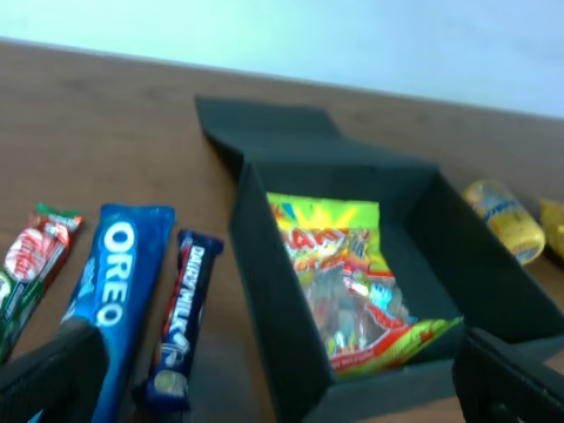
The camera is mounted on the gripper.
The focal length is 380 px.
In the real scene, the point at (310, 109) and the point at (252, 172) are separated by 12.1 in, point to point.
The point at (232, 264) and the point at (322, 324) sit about 3.7 in from each other.
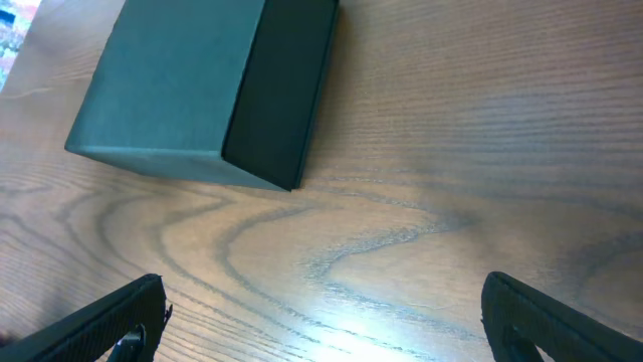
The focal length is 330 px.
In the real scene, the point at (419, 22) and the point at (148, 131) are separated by 8.4 in, point to point.
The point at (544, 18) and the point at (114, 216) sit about 17.2 in from each other.
